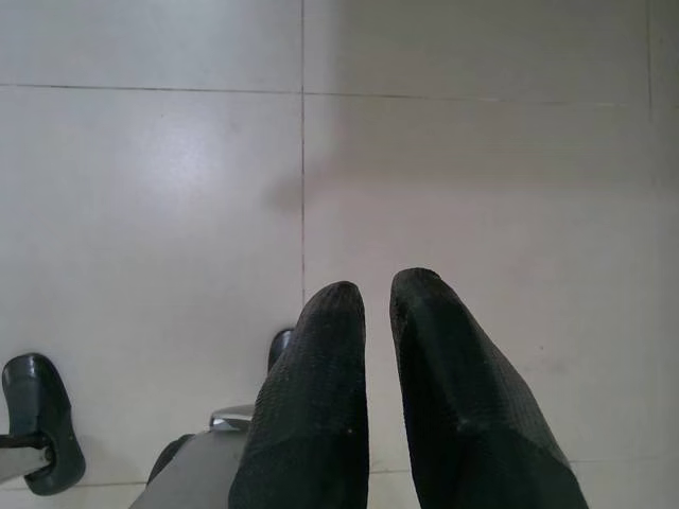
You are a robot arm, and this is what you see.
Depth to point x=174, y=137, please. Report lengths in millimeters. Roughly is fine.
Measured from the camera, point x=174, y=137 is 619 mm away.

Depth of point x=162, y=378 from the viewer in millimeters? Roughly is fine.
Point x=162, y=378 sits 612 mm from the camera.

Where along the depth axis is point x=336, y=63, counting from the camera in millimeters? Roughly is fine.
The estimated depth of point x=336, y=63 from the camera is 644 mm.

Estimate depth: point x=38, y=406. Report lengths in millimeters. Roughly is fine.
The estimated depth of point x=38, y=406 from the camera is 580 mm.

